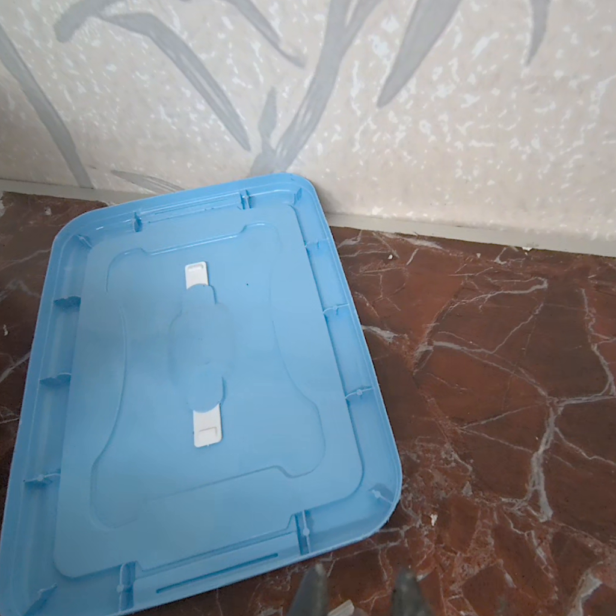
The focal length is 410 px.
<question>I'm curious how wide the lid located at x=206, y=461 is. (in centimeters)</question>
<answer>24.9 centimeters or so.</answer>
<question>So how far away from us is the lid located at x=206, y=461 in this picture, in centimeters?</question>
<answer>Estimated at 27.6 centimeters.</answer>
